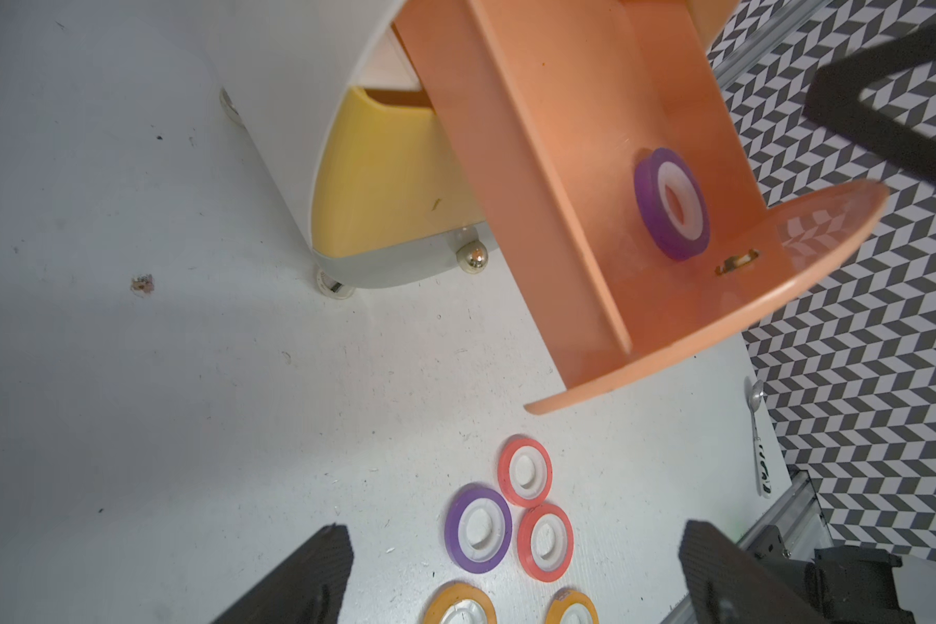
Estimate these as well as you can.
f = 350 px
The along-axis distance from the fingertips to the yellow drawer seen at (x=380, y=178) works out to 7.0 cm.
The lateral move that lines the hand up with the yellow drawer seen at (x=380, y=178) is 3.8 cm to the left.
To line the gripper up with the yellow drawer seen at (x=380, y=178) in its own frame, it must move 7.6 cm up.
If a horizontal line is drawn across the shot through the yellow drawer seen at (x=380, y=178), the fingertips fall below it.
